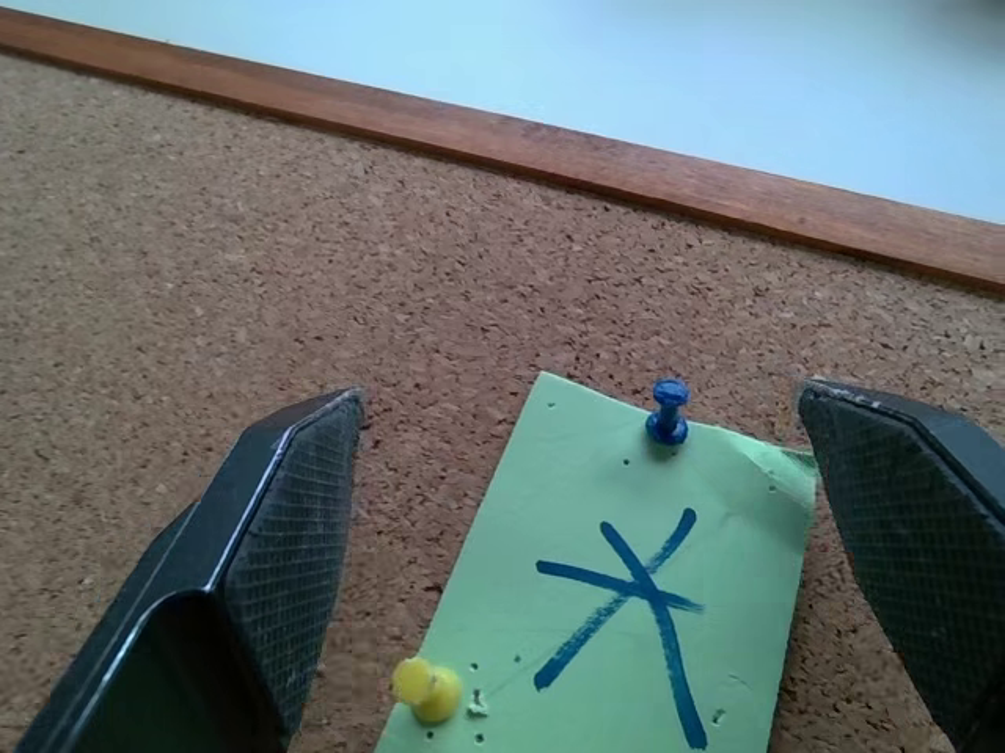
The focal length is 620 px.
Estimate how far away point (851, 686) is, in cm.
9.1
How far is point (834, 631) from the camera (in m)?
0.095
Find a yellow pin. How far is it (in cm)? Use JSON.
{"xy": [423, 689], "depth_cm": 8.3}
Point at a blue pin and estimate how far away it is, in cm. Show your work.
Position in the image: (671, 413)
Edge pixels: (665, 444), (668, 378)
Apparent size = √((668 − 665)² + (444 − 378)²) = 66 px
Real size ≈ 1.2 cm
Depth = focal length × real size / apparent size = 620 × 1.2 / 66 = 11.3 cm
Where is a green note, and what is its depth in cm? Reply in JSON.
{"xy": [627, 603], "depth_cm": 9.9}
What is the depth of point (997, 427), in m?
0.112
